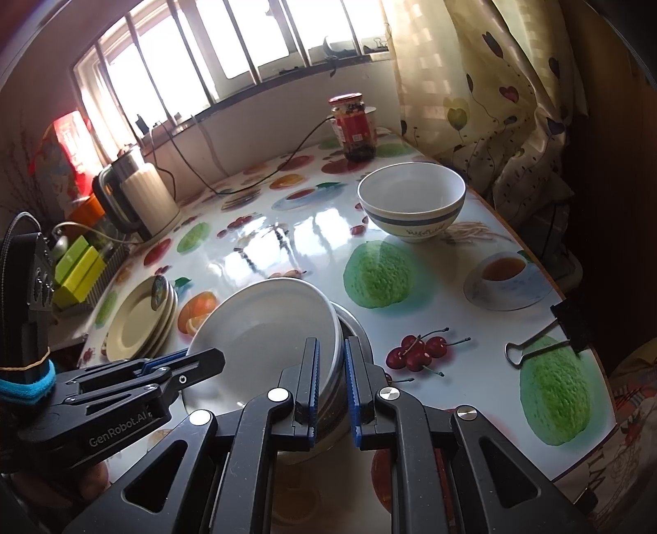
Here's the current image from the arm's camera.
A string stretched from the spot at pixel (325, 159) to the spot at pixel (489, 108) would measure 39.7 centimetres.
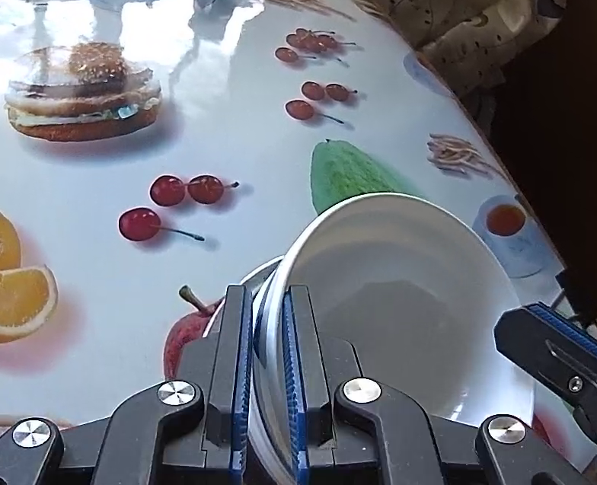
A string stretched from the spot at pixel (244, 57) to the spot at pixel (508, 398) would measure 26.8 centimetres.
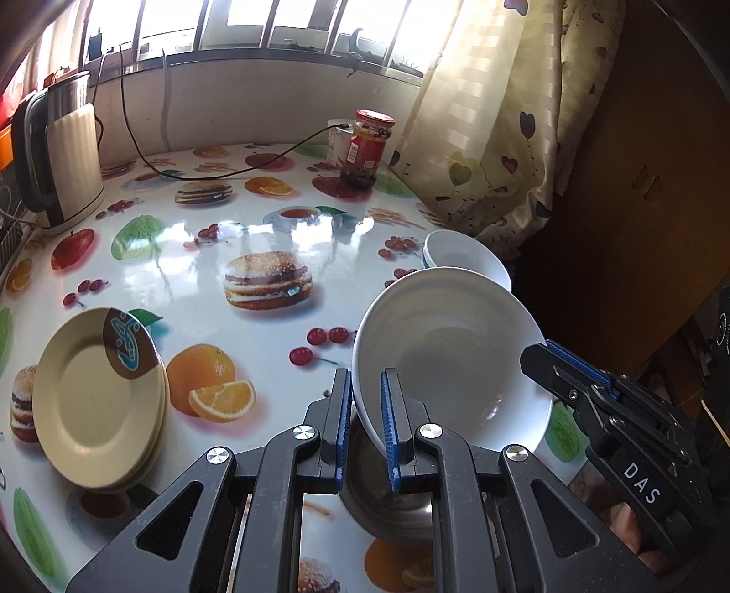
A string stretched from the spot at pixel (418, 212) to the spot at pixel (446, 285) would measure 34.6 centimetres.
